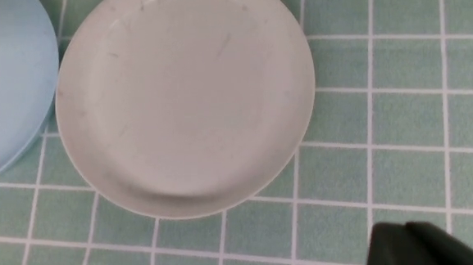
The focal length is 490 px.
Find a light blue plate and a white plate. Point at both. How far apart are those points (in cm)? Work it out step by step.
Light blue plate: at (2, 38), depth ≈ 41.6 cm
White plate: at (186, 83), depth ≈ 38.2 cm
Difference across the image ≈ 16.0 cm
Depth difference = 41.6 - 38.2 = 3.4 cm
Total distance = √(difference across the image² + depth difference²) = √(16.0² + 3.4²) = 16.4 cm
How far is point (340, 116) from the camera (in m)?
0.359
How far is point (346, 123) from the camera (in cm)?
35.7
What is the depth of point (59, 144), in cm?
39.0
